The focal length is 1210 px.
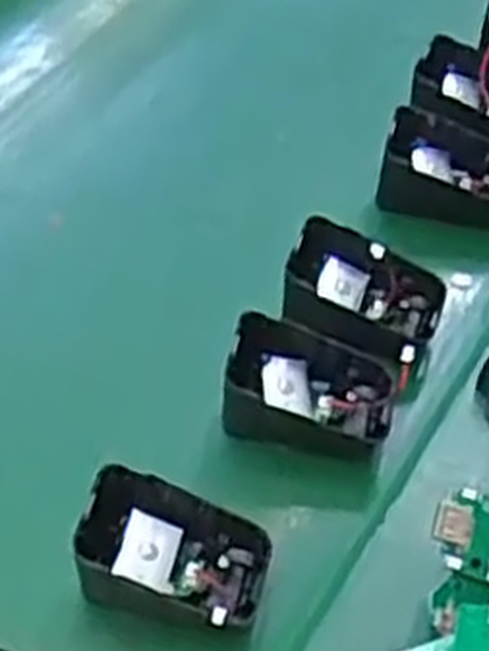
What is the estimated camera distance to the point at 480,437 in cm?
50.4

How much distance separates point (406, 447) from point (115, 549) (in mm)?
137

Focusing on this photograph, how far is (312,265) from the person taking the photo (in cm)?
53.0

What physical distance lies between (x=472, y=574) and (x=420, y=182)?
0.695 feet

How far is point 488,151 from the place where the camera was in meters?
0.609

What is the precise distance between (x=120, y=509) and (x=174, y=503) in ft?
0.072

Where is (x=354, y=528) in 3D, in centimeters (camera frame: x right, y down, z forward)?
(4.2, 7.8, 48.0)

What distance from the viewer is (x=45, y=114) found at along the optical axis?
2.145ft

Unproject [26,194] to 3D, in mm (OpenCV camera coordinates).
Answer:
(-114, -69, 622)

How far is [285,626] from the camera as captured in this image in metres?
0.454

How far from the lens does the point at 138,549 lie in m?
0.447

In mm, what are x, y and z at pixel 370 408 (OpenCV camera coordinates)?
(50, 33, 502)

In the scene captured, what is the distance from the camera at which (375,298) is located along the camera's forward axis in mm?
546

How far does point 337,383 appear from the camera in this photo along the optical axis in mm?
514

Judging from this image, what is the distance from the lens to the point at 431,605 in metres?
0.437
